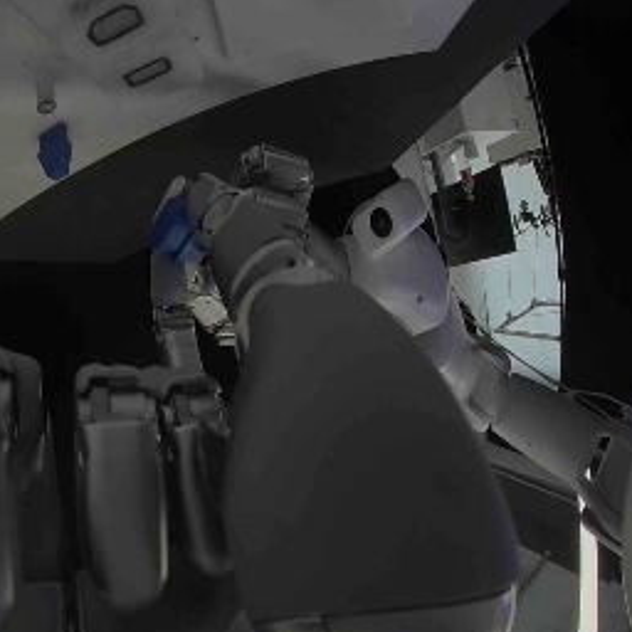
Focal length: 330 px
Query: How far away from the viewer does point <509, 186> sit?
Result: 269.1 centimetres.
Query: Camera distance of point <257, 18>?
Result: 14.1 centimetres.
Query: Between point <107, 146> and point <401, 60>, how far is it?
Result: 24.0 centimetres.
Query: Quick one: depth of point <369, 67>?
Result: 24.3 centimetres.
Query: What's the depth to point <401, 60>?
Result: 24.3 centimetres.
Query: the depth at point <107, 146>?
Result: 20.3 centimetres.
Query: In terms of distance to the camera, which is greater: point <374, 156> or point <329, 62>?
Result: Point <374, 156>.
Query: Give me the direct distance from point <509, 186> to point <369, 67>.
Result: 308.6 centimetres.
